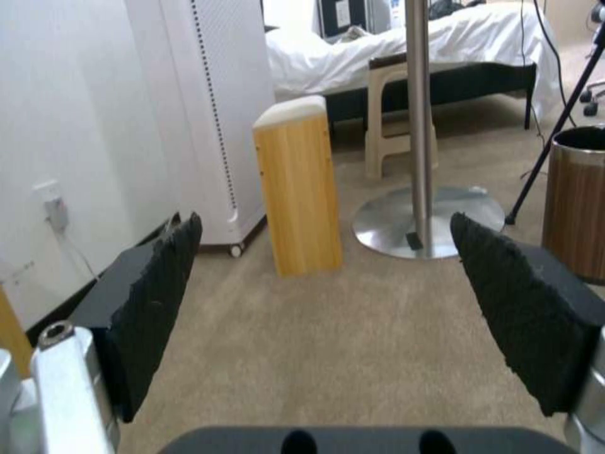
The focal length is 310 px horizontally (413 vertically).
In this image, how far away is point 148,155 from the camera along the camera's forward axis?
1.514 m

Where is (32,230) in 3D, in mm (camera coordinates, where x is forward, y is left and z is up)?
(1017, 908, -30)

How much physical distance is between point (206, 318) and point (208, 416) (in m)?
0.314

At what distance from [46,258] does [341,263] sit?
1.021 meters

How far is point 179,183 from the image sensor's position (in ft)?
3.967

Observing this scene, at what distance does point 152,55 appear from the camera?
107.3cm

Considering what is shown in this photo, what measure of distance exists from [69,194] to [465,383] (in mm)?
1351

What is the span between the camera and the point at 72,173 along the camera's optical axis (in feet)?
3.791

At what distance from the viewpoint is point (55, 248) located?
107.7 centimetres

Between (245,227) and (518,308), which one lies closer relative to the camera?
(518,308)

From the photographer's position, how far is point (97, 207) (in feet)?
4.072

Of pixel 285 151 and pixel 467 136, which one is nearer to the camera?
pixel 285 151

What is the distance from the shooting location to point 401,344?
0.702m

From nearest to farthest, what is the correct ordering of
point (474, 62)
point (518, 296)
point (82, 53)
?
point (518, 296) < point (82, 53) < point (474, 62)

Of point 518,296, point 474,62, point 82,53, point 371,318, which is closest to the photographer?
point 518,296

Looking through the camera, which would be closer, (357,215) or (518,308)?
(518,308)

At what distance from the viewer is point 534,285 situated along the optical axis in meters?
0.083

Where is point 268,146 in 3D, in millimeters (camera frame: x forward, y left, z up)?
(931, 105, 167)

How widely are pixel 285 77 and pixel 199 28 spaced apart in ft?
3.611

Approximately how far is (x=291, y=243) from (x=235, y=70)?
56.5 cm

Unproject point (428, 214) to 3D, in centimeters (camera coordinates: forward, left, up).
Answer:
(110.2, -45.6, 1.3)

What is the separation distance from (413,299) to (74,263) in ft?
3.944

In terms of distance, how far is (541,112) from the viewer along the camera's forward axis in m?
1.653
